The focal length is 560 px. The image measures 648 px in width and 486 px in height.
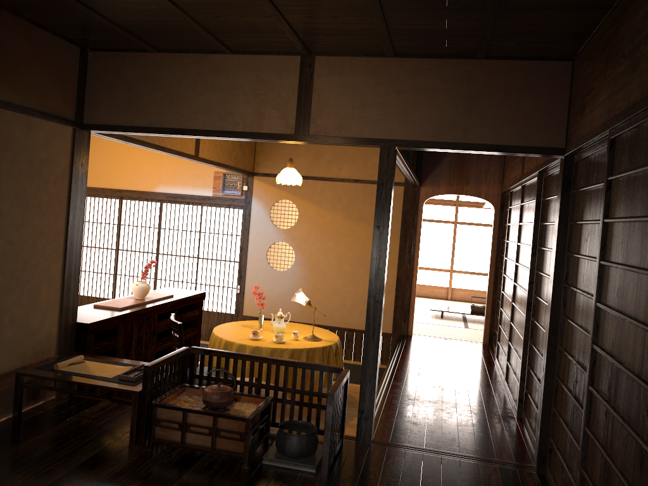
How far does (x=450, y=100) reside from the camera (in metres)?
3.66

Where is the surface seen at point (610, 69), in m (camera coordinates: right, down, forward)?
(1.35, -0.74, 2.64)

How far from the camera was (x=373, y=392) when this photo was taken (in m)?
3.75

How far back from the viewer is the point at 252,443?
11.1 ft

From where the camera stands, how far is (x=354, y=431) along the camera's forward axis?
5137 mm

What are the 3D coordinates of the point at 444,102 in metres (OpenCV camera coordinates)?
(0.79, -0.81, 3.67)

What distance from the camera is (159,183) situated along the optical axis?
833cm

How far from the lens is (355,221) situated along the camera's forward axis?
304 inches

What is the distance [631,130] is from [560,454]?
192cm

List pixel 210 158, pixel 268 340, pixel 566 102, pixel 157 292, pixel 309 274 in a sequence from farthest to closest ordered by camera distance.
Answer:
1. pixel 309 274
2. pixel 210 158
3. pixel 157 292
4. pixel 268 340
5. pixel 566 102

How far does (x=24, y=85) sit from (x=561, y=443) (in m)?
3.98

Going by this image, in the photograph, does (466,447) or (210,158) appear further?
(210,158)

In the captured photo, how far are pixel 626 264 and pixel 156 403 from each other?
104 inches

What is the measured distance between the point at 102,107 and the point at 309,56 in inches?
63.7

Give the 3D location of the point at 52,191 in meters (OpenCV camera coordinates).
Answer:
(-1.92, -0.25, 3.98)

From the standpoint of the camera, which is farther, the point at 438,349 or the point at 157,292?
the point at 438,349

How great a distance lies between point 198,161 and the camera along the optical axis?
6.26m

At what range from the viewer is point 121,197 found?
8509mm

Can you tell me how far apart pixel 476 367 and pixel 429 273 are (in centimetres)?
965

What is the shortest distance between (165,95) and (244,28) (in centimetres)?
97

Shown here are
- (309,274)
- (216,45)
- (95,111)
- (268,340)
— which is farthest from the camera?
(309,274)

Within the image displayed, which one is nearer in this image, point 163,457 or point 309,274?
point 163,457

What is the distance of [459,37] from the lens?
3274mm
